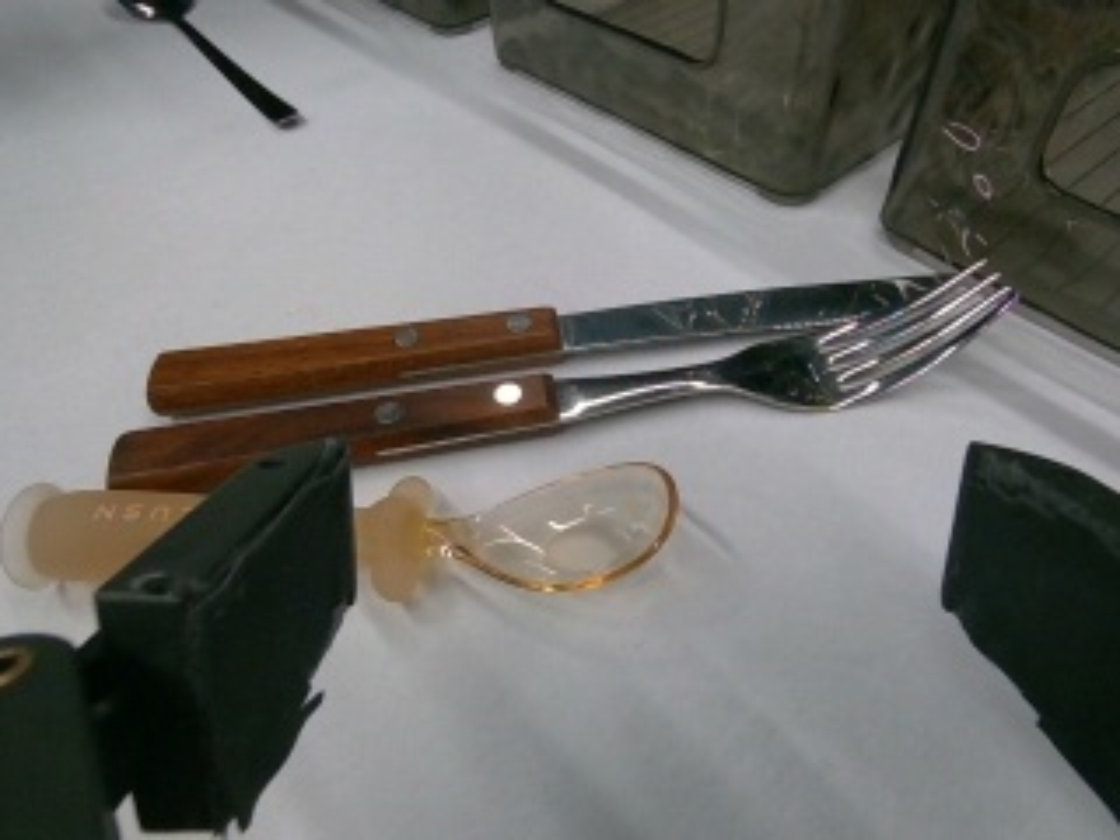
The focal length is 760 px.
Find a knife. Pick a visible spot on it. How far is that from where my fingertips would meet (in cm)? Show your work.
Where the fingertips would meet: at (633, 464), depth ~ 11.2 cm
Knife: at (246, 376), depth ~ 17.5 cm
Ahead = object depth - fingertip depth = 17.5 - 11.2 = 6.3 cm
Right of the fingertips ~ -8.4 cm
Down from the fingertips ~ -1.7 cm
Straight-line distance = sqrt(ahead**2 + right**2 + down**2) = sqrt(6.3**2 + (-8.4)**2 + (-1.7)**2) = 10.6 cm
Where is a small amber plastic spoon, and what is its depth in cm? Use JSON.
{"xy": [582, 530], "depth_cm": 15.4}
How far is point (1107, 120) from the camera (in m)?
0.154
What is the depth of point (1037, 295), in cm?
18.4
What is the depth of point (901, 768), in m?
0.122
